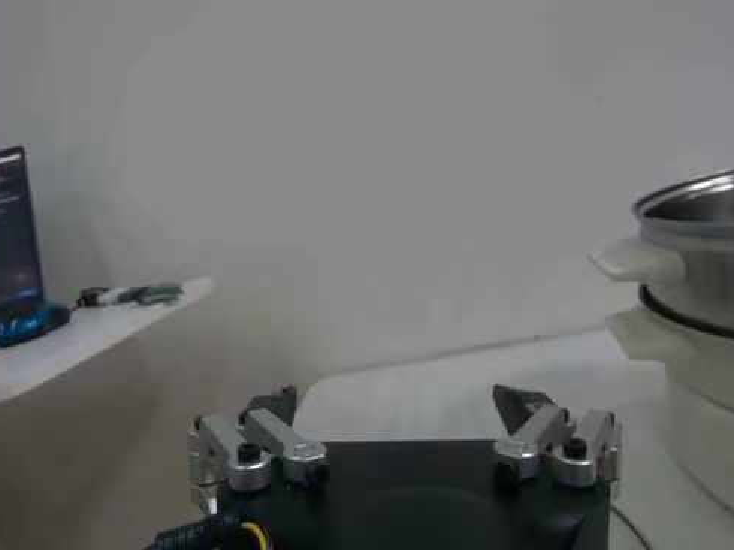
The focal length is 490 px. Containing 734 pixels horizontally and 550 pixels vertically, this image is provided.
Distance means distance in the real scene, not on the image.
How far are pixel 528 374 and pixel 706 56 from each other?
0.467 m

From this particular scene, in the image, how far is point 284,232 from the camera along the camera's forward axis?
76.5 cm

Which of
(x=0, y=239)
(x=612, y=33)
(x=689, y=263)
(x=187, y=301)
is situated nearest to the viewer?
(x=689, y=263)

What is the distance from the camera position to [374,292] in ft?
2.512

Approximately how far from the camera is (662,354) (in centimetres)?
34.1

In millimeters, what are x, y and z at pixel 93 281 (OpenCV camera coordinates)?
(-464, 11, 831)

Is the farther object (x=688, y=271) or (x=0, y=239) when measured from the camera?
(x=0, y=239)

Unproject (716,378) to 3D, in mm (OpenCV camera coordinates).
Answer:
(231, 69, 319)

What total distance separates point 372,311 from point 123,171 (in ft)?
1.495

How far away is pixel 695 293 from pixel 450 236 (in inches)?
16.79

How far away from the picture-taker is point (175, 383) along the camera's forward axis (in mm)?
859

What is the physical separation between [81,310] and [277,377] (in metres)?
0.315

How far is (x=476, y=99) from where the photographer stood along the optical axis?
26.71 inches

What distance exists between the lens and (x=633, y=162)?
0.665 metres

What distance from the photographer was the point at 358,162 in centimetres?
72.3

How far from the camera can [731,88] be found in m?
0.626

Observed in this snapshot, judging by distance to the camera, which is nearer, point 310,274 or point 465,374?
point 465,374

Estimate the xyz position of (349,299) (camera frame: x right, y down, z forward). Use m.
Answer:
(-0.028, 0.039, 0.775)

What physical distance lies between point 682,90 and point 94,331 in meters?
0.760

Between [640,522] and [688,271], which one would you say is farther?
[640,522]

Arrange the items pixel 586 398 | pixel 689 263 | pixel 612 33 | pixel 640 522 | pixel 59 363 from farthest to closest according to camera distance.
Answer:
pixel 612 33 > pixel 586 398 > pixel 59 363 > pixel 640 522 > pixel 689 263

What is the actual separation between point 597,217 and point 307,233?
16.68 inches

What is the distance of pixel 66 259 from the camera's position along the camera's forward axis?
0.832 m
